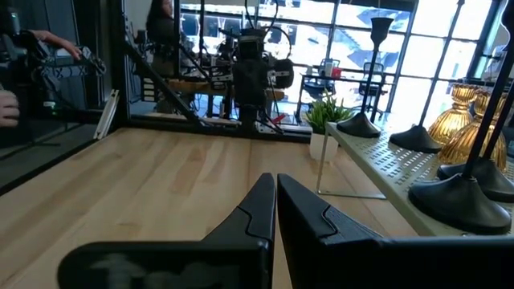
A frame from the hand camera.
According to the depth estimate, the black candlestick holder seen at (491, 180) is 0.245 metres from the camera.
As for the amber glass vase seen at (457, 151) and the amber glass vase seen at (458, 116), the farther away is the amber glass vase seen at (458, 116).
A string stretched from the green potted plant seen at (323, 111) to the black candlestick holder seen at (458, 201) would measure 0.430 metres.
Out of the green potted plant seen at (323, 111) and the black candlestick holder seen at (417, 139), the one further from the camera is the green potted plant.
